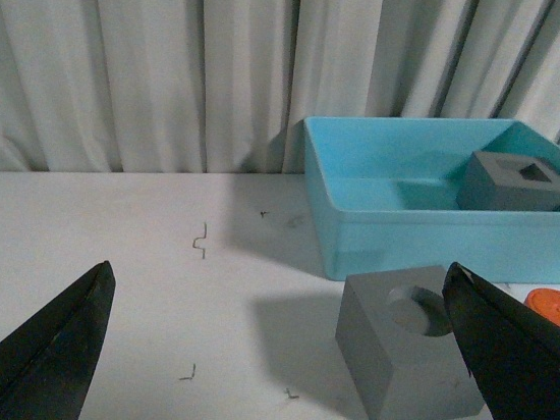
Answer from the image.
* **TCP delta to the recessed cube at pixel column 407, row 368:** right 11 cm; down 18 cm; forward 10 cm
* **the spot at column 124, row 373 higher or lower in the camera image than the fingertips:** lower
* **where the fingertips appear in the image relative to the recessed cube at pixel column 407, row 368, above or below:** above
